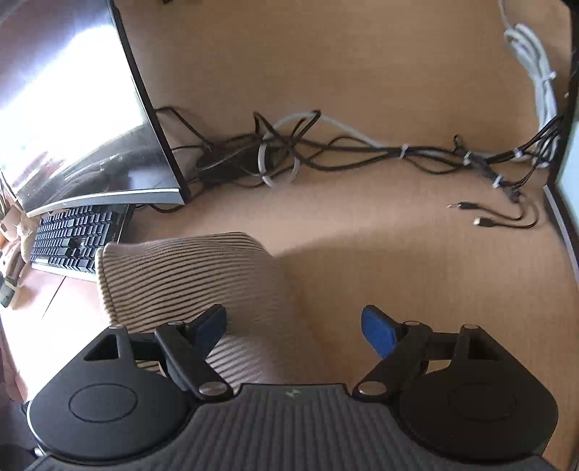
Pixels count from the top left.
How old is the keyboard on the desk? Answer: Can't tell from the photo
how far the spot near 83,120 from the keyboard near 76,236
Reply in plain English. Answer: The distance from the spot near 83,120 to the keyboard near 76,236 is 0.237 m.
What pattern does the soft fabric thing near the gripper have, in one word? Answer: Striped
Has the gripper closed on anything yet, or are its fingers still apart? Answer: Fingers apart, no clear grip
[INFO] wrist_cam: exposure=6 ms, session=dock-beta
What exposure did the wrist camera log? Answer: The logged exposure was 6 ms.
